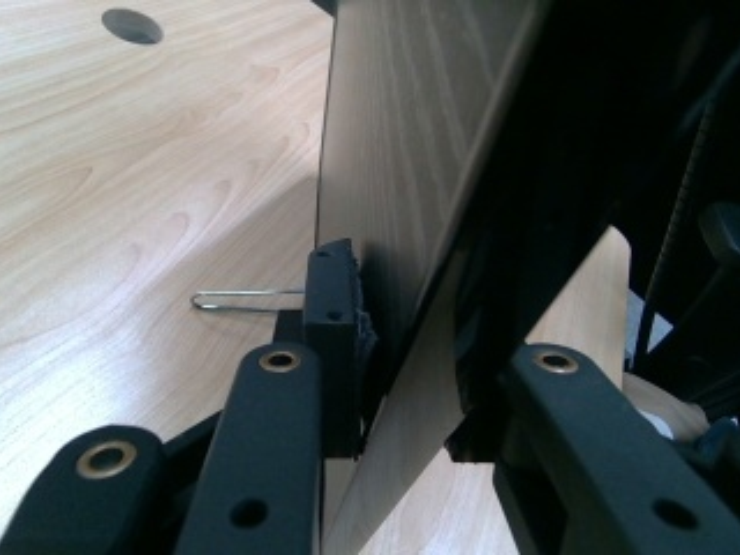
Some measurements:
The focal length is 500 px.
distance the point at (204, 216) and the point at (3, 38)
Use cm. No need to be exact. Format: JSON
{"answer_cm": 20}
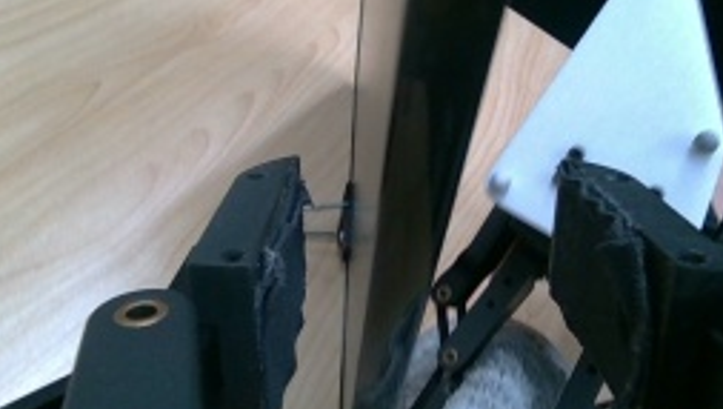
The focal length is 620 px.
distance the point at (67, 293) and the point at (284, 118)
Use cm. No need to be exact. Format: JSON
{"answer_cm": 17}
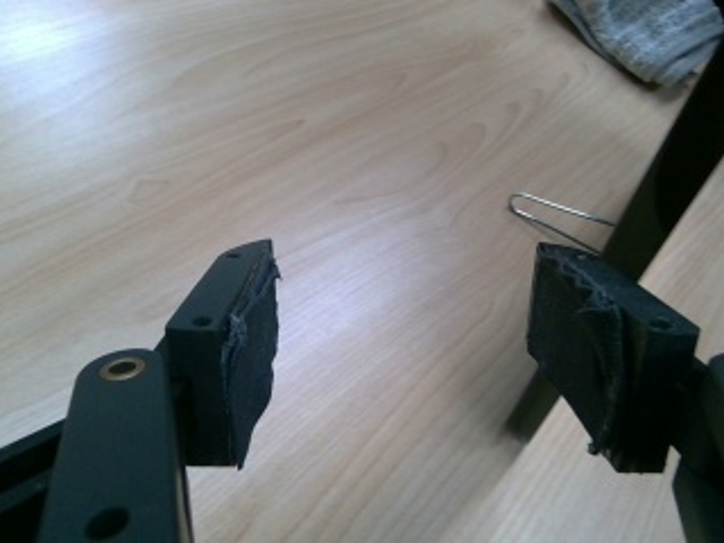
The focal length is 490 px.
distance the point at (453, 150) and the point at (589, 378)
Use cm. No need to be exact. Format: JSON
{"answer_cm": 26}
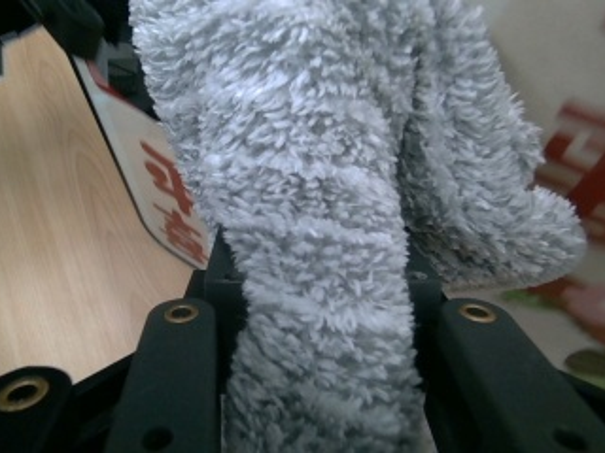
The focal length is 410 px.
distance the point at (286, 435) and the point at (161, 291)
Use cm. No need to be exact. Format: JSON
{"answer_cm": 27}
